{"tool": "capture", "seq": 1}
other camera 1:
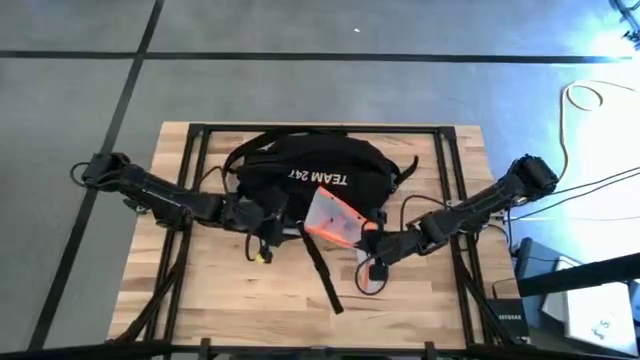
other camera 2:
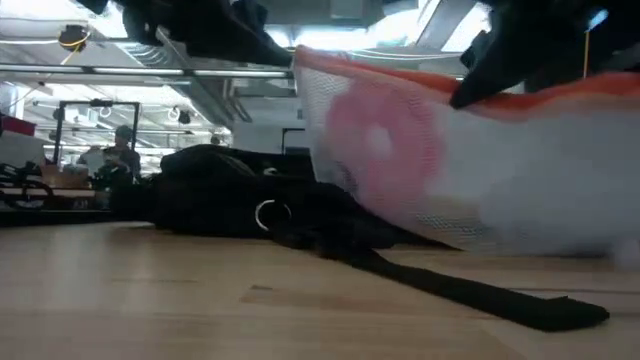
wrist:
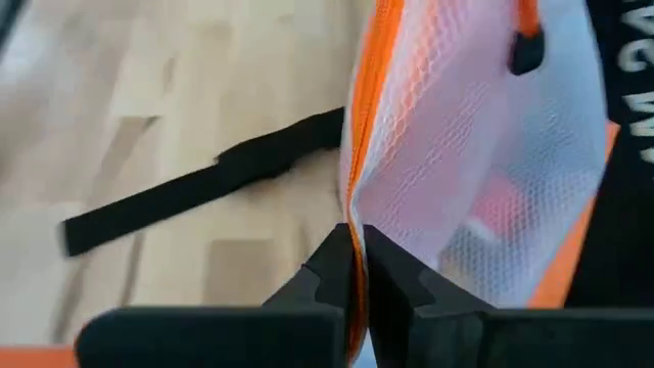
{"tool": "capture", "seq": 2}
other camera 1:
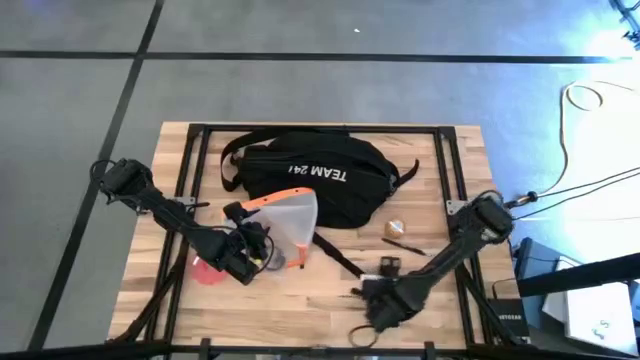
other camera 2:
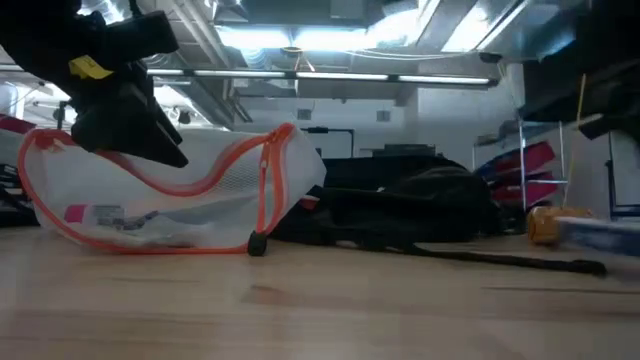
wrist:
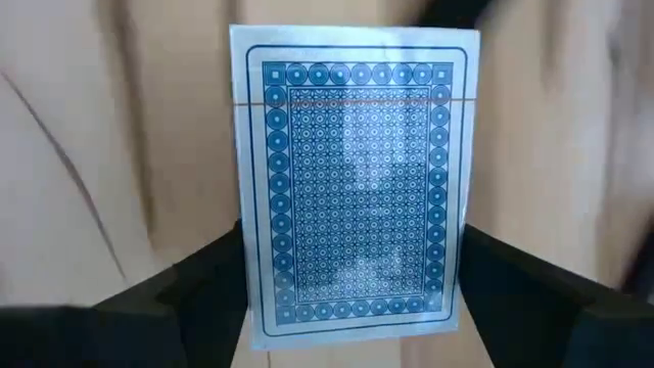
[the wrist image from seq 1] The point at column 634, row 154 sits 9.7 inches from the camera.
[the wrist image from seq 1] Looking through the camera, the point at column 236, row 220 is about 8.9 inches away.
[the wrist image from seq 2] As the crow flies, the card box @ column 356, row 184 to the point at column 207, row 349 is 2.0 inches.
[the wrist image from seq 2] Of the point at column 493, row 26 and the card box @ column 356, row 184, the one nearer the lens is the card box @ column 356, row 184.
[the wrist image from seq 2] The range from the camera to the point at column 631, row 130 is 5.4 inches.
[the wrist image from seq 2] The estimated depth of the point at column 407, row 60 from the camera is 3.4 inches.
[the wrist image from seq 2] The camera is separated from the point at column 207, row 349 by 2.7 inches.
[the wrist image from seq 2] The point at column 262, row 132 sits 3.3 inches from the camera.
